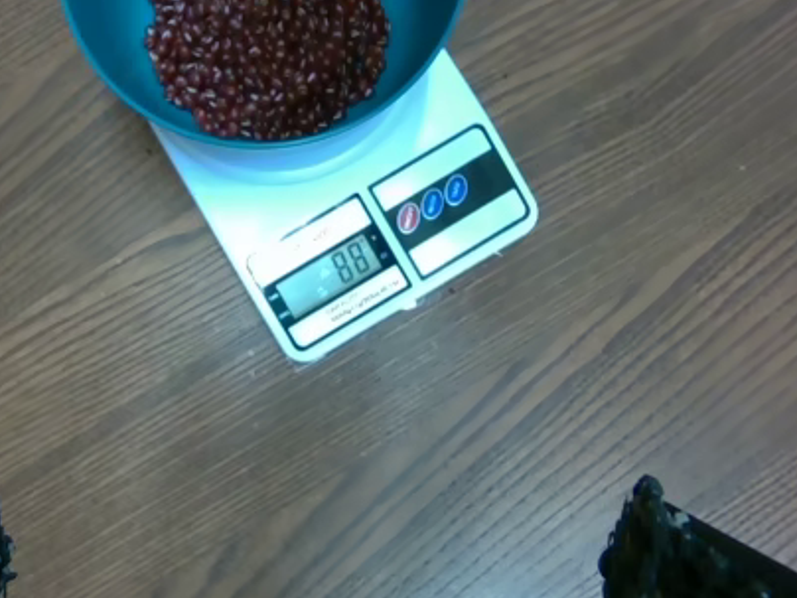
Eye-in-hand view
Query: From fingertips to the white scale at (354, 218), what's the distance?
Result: Approximately 24.9 centimetres.
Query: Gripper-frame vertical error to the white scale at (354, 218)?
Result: Move the gripper 3.6 centimetres down.
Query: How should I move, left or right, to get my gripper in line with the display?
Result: For the display, it's right.
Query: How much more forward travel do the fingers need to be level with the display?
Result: About 23.5 centimetres along the axis.
